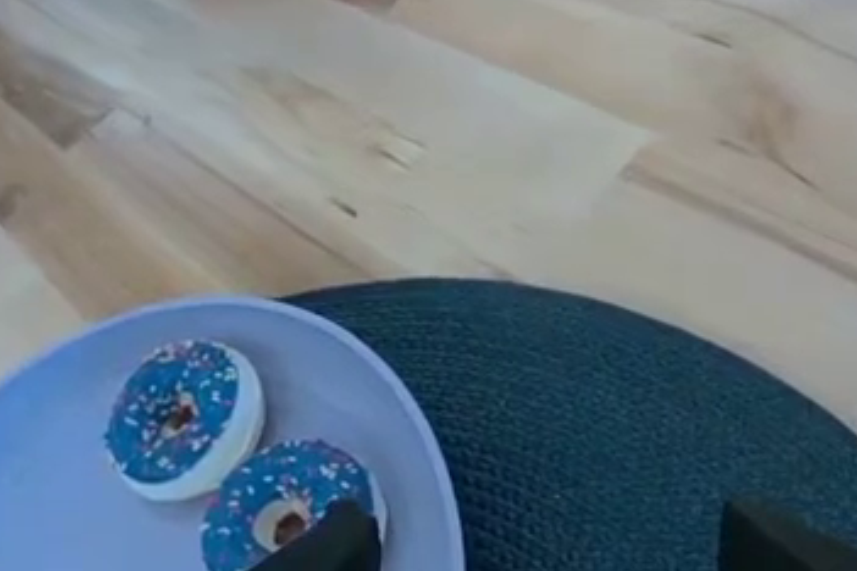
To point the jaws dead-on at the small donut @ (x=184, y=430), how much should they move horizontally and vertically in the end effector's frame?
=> It's 9.3cm left and 3.3cm down in the gripper's frame.
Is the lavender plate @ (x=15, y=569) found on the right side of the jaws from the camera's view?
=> nope
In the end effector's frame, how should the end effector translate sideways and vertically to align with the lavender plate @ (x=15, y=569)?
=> It's 15.0cm left and 7.8cm down.
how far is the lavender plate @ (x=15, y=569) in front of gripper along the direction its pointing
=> Looks like 10.9cm.
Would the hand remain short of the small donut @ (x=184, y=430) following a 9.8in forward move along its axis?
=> nope
